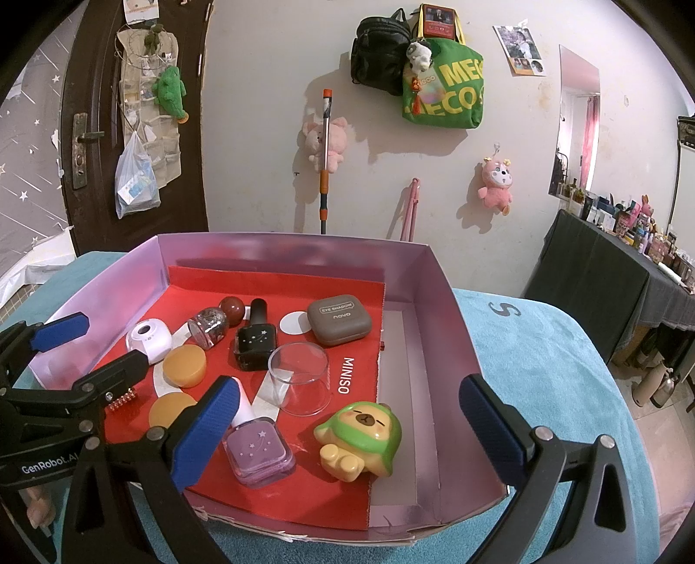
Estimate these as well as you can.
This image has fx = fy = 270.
teleop here, will the grey eye shadow case at (339, 320) fit between the pads at 7 centimetres open? True or false?
Answer:
true
Of the two, the light blue cloth at (546, 368) and the purple polish bottle at (261, 459), which one is farther back?
Answer:
the light blue cloth
Give me the depth of the grey eye shadow case at (339, 320).
Answer:
21.2 centimetres
